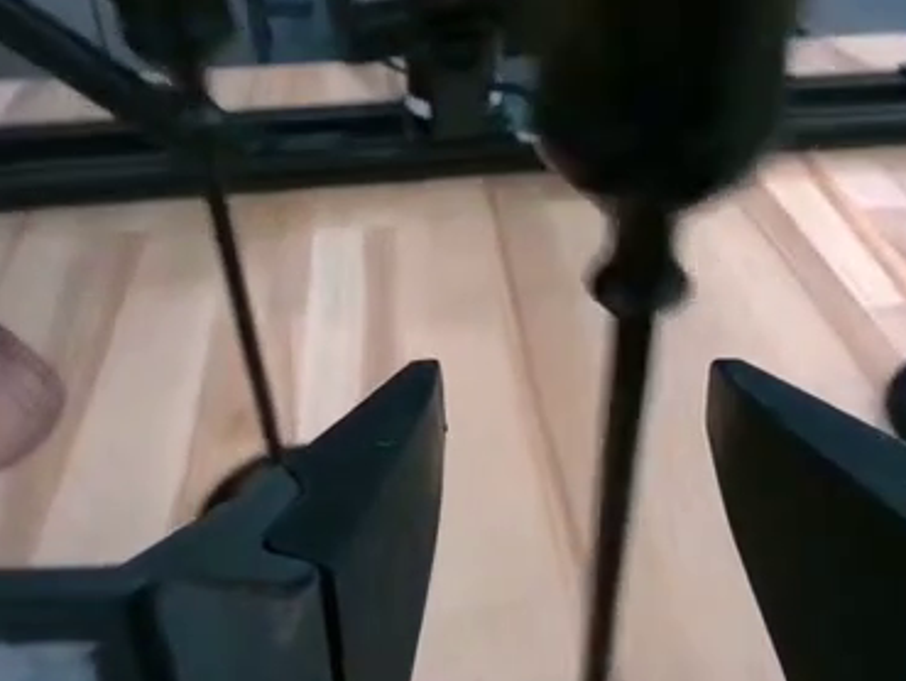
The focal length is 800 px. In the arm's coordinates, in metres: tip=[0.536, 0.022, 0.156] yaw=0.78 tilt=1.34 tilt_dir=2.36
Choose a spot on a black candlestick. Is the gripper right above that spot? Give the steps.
Black candlestick: at (632, 123)
Spot straight below the gripper: (591, 615)
Offset right in the picture ≈ 0.001 m
Offset up in the picture ≈ -0.016 m, after correcting for the viewing angle (in raw pixels, the point is above the landing spot)
Picture right, in the arm's axes = (cos(yaw), sin(yaw)) = (cos(0.78), sin(0.78)) = (0.711, 0.703)
Picture up, in the arm's axes = (-sin(yaw), cos(yaw)) = (-0.703, 0.711)
Move = offset right × picture right + offset up × picture up = 0.001 × (0.711, 0.703) + (-0.016) × (-0.703, 0.711) = (0.012, -0.011) m
New position = tip + move = (0.536, 0.022) + (0.012, -0.011) = (0.548, 0.011) m
Distance to move = √(0.012² + (-0.011)²) = 0.016 m
Lined up (within 0.02 m)? 0.016 < 0.02, so yes
